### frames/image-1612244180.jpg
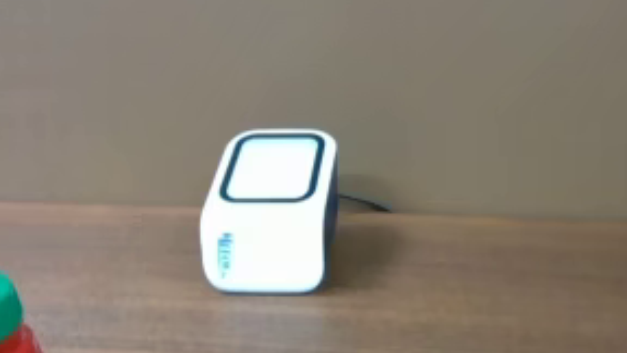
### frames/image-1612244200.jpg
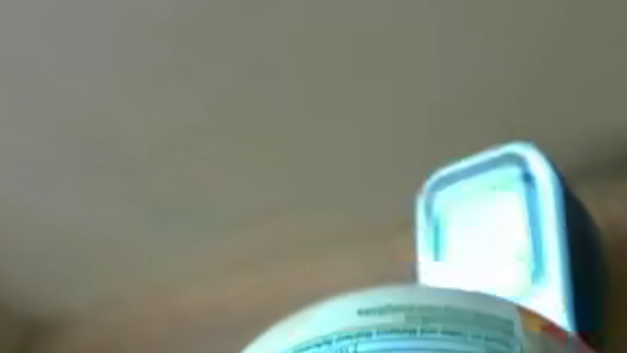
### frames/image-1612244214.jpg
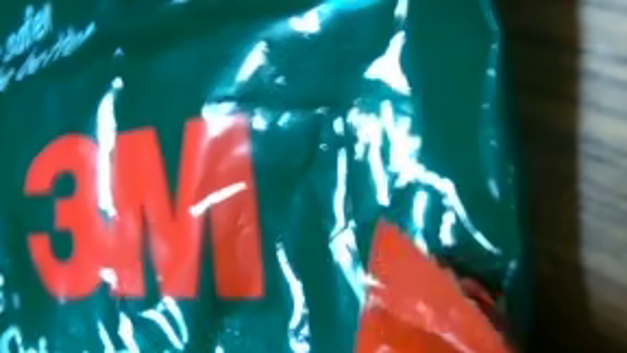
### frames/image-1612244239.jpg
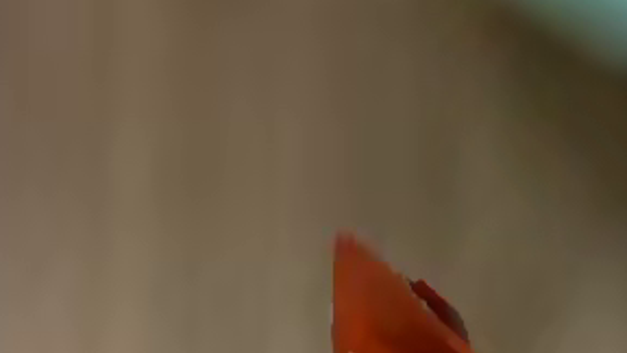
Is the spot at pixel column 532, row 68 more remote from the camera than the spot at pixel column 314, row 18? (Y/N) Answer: N
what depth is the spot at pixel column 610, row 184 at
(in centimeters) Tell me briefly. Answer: Estimated at 13.9 cm.
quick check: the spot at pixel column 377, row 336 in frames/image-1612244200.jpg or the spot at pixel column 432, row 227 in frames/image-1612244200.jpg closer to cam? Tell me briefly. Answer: The spot at pixel column 377, row 336 in frames/image-1612244200.jpg.
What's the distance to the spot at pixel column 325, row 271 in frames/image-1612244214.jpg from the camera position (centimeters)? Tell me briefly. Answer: Depth: 10.1 cm.
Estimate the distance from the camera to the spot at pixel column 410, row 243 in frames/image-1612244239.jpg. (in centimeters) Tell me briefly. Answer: Around 15.7 cm.
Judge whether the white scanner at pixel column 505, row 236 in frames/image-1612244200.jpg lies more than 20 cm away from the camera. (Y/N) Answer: Y
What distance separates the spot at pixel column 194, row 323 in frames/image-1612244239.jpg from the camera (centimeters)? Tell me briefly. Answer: Close to 17.9 cm.
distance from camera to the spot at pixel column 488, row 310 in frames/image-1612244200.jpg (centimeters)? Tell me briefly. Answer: Roughly 8.7 cm from the viewpoint.
